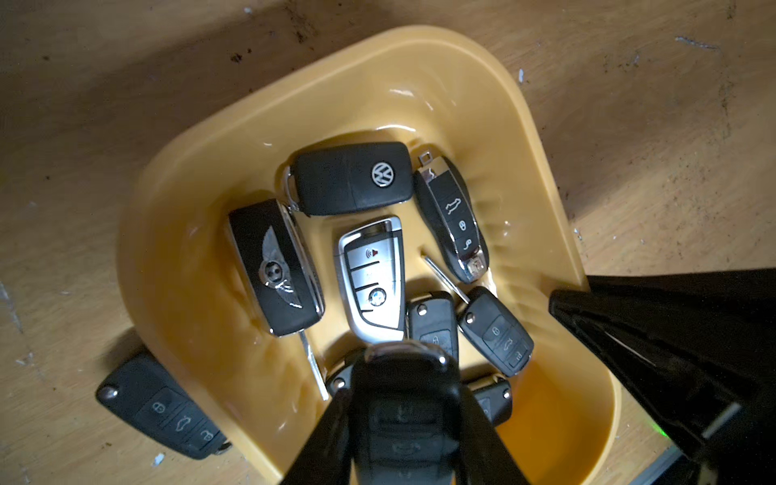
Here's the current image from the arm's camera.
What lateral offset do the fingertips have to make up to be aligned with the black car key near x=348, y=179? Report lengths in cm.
Left: 2.6 centimeters.
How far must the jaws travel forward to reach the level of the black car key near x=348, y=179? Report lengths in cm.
8.1 centimeters.
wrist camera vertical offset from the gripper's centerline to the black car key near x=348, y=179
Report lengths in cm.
Up: 5.2 centimeters.
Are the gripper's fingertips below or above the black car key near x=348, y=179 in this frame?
Below.
